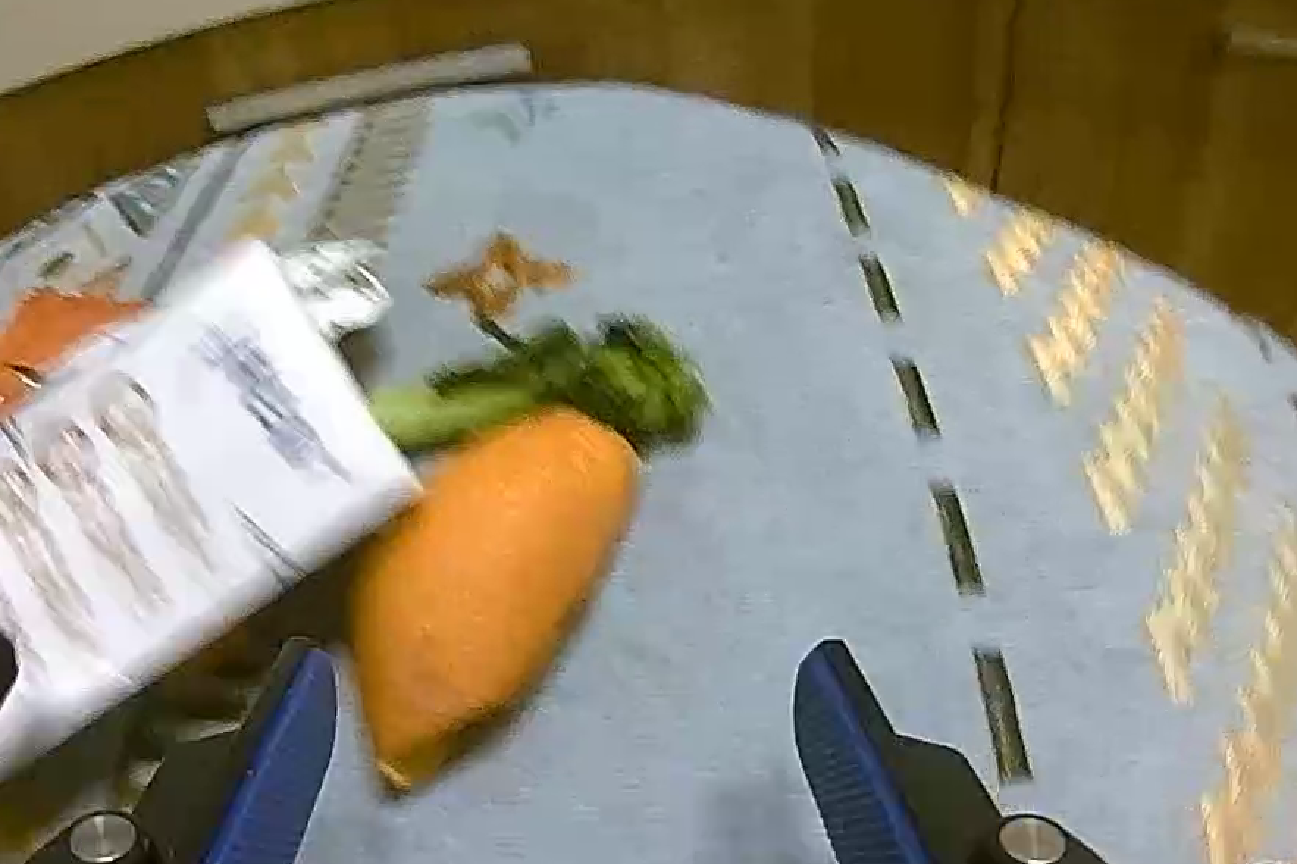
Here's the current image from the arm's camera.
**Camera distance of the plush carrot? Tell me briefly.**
The plush carrot lies at roughly 0.149 meters from the camera.

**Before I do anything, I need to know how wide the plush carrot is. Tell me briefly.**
The real-world width of the plush carrot is close to 0.035 meters.

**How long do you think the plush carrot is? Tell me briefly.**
The span of the plush carrot along its longest direction is 0.071 meters.

